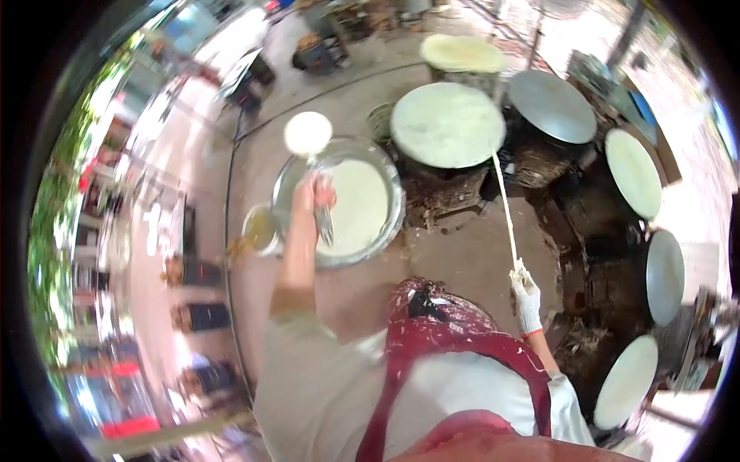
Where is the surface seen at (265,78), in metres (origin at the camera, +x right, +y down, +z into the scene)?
(-1.286, -1.780, 1.809)

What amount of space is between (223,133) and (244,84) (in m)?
0.783

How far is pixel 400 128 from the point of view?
0.695m

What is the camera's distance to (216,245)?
177.4 centimetres

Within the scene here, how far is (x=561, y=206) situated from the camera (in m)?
1.041

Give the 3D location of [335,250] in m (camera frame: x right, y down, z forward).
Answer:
(-0.193, 0.017, 0.893)

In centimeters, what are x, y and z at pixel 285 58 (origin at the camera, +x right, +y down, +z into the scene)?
(-106.1, -197.4, 173.1)

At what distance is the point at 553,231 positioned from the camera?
1249 mm

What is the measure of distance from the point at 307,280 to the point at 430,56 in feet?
3.397

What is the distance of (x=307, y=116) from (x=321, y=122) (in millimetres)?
40

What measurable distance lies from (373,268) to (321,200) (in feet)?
3.626

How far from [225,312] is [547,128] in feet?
7.654

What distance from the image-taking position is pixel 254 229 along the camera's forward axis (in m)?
1.029

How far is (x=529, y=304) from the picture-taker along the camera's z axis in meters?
0.442

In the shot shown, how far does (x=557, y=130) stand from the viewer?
2.125 feet

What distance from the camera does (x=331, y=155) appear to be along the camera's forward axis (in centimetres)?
89.8

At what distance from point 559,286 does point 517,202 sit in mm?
628

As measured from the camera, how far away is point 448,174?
726mm
